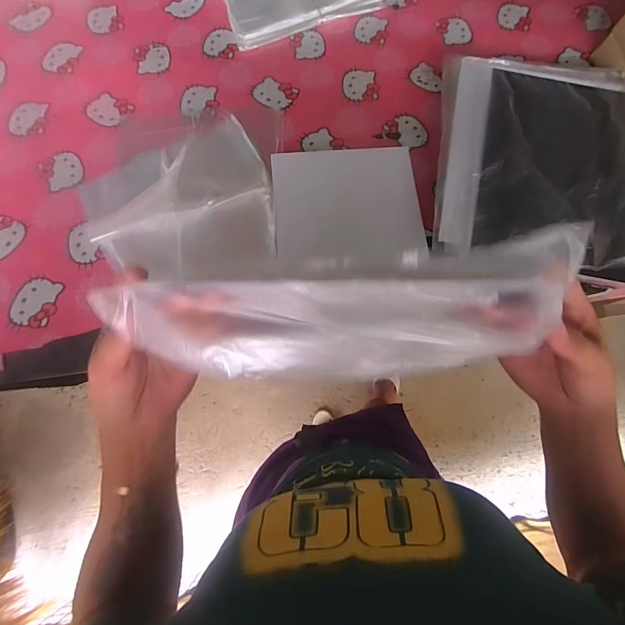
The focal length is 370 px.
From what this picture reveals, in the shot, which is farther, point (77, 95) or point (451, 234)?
point (77, 95)

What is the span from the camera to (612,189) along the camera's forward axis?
568 millimetres

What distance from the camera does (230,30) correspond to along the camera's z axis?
770 mm

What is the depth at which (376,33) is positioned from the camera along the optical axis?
2.506 ft

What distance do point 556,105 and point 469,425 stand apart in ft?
3.876

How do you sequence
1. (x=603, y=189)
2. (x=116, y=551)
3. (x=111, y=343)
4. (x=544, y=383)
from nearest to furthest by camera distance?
(x=111, y=343) → (x=544, y=383) → (x=116, y=551) → (x=603, y=189)

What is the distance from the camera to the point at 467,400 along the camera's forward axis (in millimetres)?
1461

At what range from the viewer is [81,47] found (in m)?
0.794

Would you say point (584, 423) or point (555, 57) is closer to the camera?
point (584, 423)

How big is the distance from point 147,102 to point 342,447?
0.740m

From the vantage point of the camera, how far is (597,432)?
12.37 inches

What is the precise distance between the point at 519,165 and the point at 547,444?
0.455 m

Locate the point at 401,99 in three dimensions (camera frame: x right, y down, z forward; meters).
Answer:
(0.183, -0.436, 0.720)

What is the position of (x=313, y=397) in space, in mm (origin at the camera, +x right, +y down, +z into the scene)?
(11, 323, 1484)

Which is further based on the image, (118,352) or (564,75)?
(564,75)

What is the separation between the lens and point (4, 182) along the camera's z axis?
0.714 m

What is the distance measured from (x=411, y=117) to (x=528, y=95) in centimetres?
21.1

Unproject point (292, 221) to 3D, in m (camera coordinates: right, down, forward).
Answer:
(-0.033, -0.162, 0.645)

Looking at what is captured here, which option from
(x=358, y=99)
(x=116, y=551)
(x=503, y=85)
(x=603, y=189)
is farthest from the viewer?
(x=358, y=99)

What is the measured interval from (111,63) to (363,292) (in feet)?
2.890

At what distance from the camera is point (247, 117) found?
2.342ft

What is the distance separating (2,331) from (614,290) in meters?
1.018

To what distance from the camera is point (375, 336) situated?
0.235 meters
